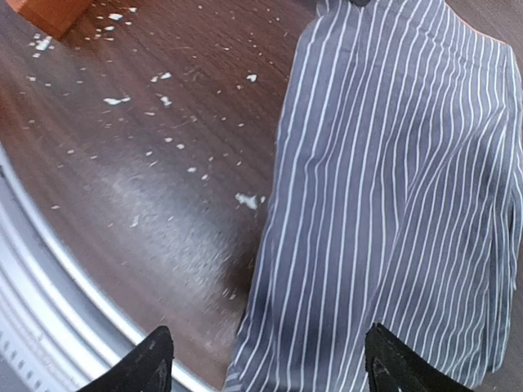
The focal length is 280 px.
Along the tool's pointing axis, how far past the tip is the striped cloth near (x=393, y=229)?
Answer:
about 0.057 metres
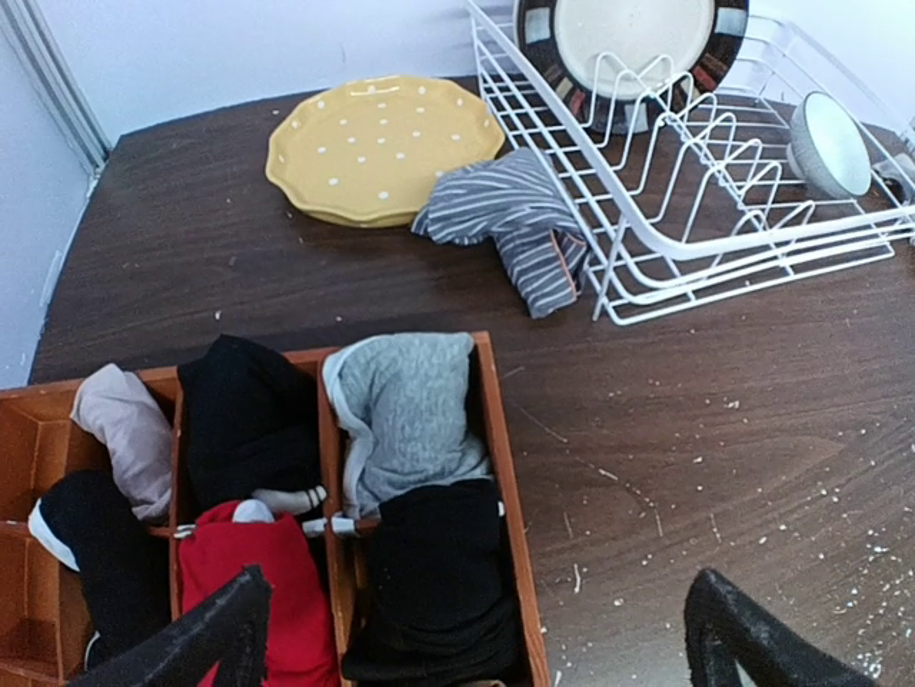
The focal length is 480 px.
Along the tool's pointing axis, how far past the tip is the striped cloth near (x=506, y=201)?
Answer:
about 0.231 metres
